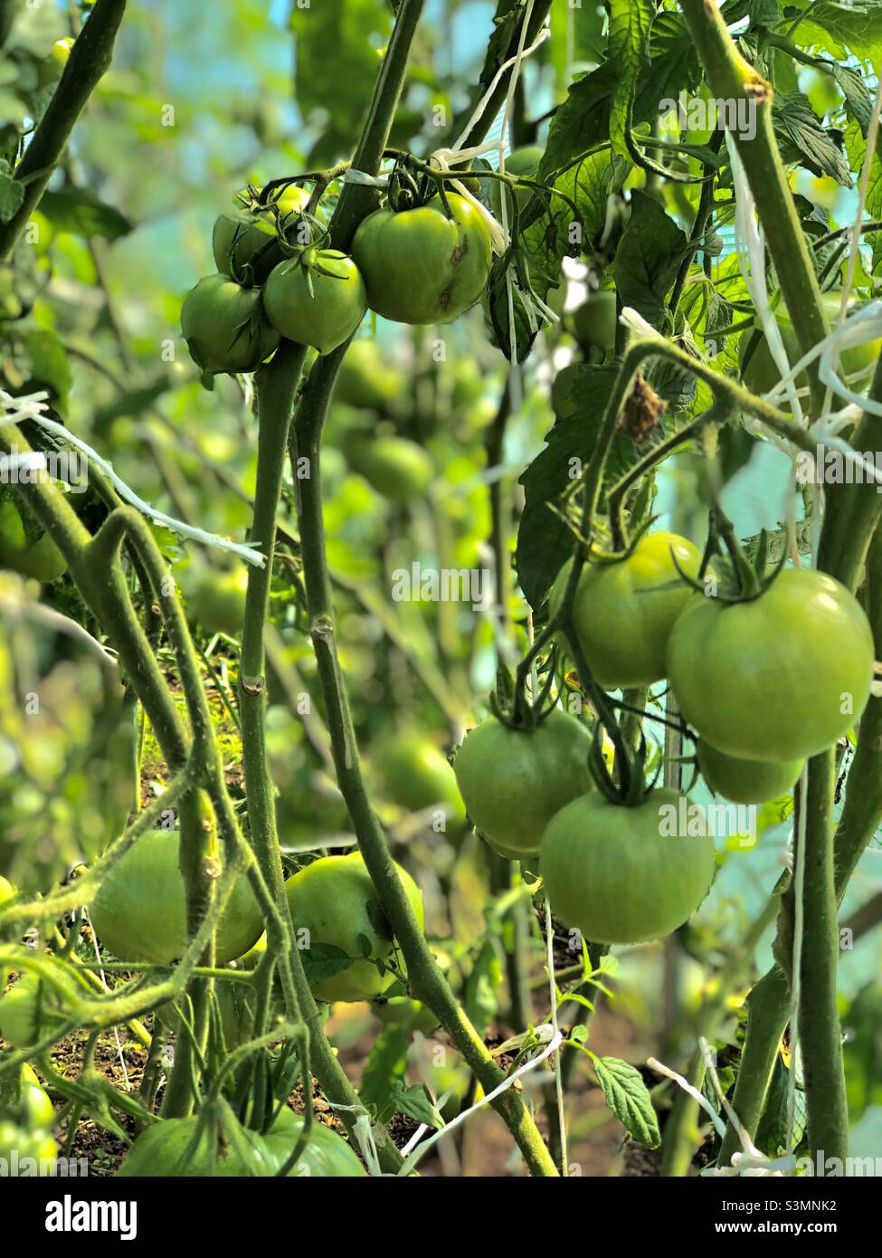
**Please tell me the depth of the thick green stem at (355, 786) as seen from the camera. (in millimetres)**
856 mm

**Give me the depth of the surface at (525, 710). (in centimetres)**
68.6 cm

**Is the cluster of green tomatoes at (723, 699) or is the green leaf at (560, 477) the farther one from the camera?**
the green leaf

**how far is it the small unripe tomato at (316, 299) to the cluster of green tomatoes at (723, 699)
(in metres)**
0.253 m

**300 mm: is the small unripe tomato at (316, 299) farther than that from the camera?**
yes

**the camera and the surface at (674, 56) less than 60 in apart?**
yes

